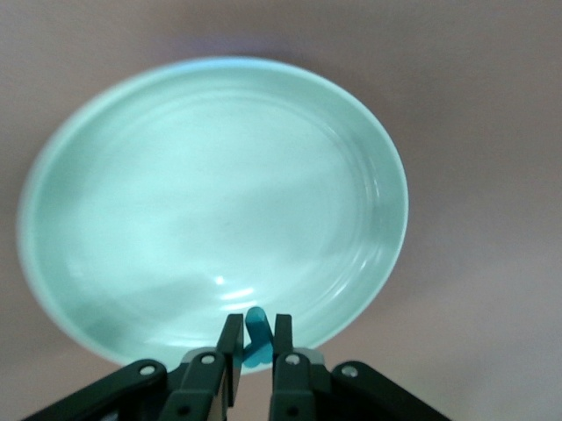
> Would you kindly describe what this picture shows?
A black two-fingered gripper has a small teal object between its fingertips, at the edge of a pale mint-green plate on a plain greyish-beige surface.
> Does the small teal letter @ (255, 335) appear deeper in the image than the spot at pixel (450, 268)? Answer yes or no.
No
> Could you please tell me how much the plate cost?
I can't tell the plate's price from a photo.
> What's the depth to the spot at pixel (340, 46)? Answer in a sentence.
It's roughly 16.4 centimetres from the lens.
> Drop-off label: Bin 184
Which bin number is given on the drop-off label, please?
Bin 184
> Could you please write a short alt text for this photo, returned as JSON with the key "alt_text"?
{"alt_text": "A black gripper holding a small teal object at the edge of a pale mint-green plate"}
